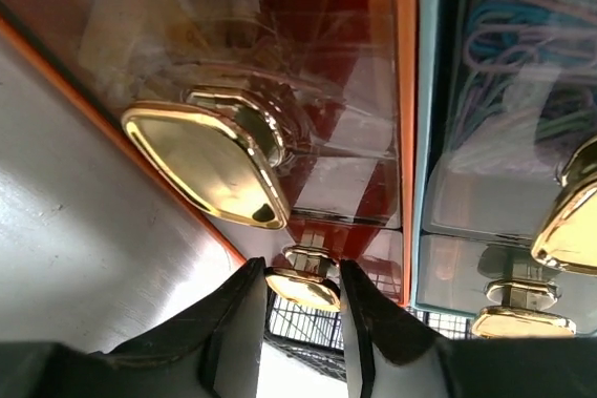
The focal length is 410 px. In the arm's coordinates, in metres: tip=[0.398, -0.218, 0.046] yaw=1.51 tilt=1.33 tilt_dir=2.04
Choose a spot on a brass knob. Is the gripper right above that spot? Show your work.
Brass knob: at (594, 232)
Where the gripper would land: (300, 266)
Offset right in the picture ≈ -0.050 m (as if seen from straight overhead; perspective puts the point's pixel right of the landing spot)
Offset up in the picture ≈ 0.042 m
Picture right, in the arm's axes = (cos(yaw), sin(yaw)) = (cos(1.51), sin(1.51)) = (0.061, 0.998)
Picture up, in the arm's axes = (-sin(yaw), cos(yaw)) = (-0.998, 0.061)
Move = offset right * picture right + offset up * picture up = -0.050 * (0.061, 0.998) + 0.042 * (-0.998, 0.061) = (-0.045, -0.047) m
Target = tip + move = (0.398, -0.218) + (-0.045, -0.047) = (0.353, -0.265) m
Length of the move = sqrt((-0.045)^2 + (-0.047)^2) = 0.065 m
Lined up (within 0.02 m)? 0.065 >= 0.02, so no
